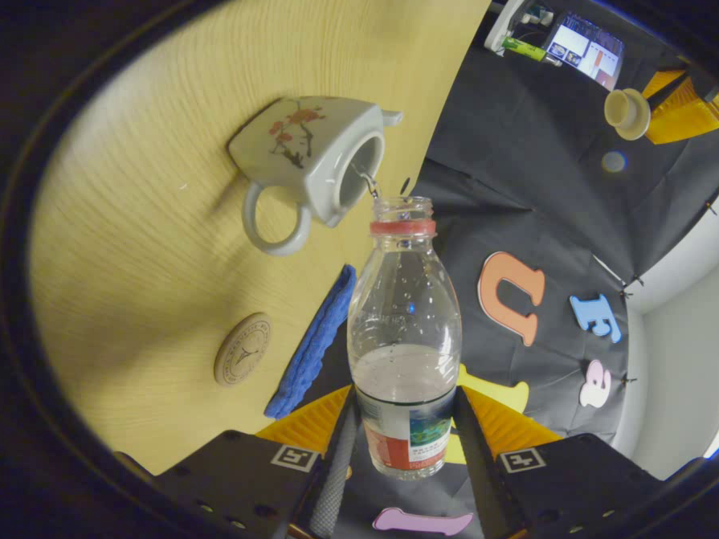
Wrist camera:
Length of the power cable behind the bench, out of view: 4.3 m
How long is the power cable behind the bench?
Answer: 4.3 m
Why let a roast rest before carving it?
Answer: Resting lets the juices redistribute so less runs out when you cut the meat.
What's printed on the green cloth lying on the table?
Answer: The cloth is blue, and no print is visible.
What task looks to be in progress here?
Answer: Pouring water from a bottle into a ceramic pot
Estimate depth: pixel (x=406, y=381). Answer in a sentence.
Answer: The depth is 10.0 centimeters.
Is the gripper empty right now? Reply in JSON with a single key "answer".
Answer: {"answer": "no"}
